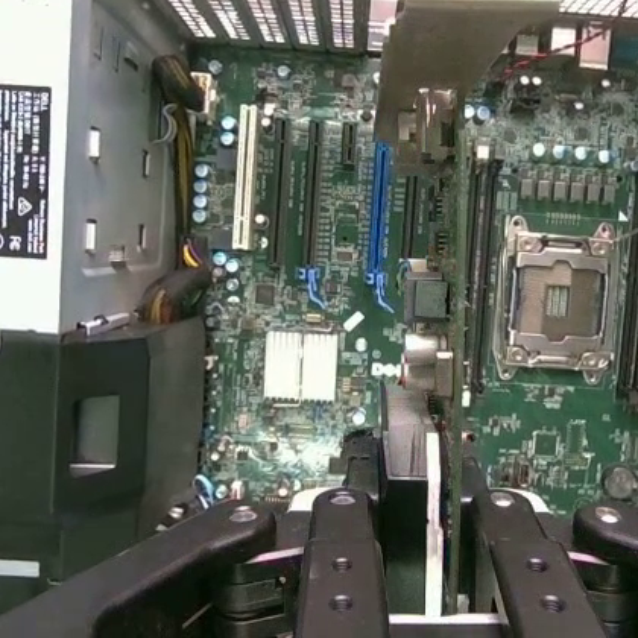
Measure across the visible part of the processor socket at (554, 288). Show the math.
Real size: about 8.3 cm
Endpoints: (552, 368), (556, 236)
Size in the image = sqrt((556 - 552)^2 + (368 - 236)^2) = 132 px
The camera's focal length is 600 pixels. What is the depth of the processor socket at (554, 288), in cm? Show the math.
Depth = focal length * real size / size in the image = 600 * 8.3 / 132 = 37.7 cm
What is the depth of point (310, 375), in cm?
36.9
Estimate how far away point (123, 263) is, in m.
0.289
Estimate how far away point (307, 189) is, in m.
0.366
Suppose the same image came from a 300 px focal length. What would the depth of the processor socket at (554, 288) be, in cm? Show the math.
Depth = focal length * real size / size in the image = 300 * 8.3 / 132 = 18.9 cm
